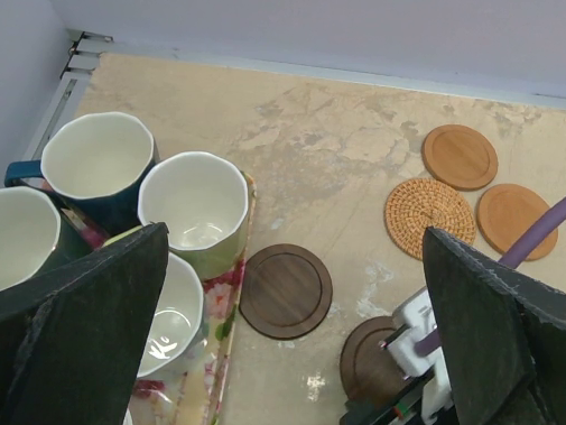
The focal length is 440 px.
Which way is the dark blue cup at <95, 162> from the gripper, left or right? Confirmed: left.
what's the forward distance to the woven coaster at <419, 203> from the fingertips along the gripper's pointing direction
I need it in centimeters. Something like 20.4 cm.
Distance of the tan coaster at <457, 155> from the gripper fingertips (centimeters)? approx 40.6 cm
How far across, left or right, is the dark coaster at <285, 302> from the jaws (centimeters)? 2.2 cm left, more or less.
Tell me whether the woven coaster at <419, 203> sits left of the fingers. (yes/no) no
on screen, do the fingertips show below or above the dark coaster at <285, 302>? The fingertips appear above the dark coaster at <285, 302> in the picture.
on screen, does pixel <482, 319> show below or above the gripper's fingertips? In the image, pixel <482, 319> is below the gripper's fingertips.
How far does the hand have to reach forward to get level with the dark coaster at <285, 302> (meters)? About 0.095 m.
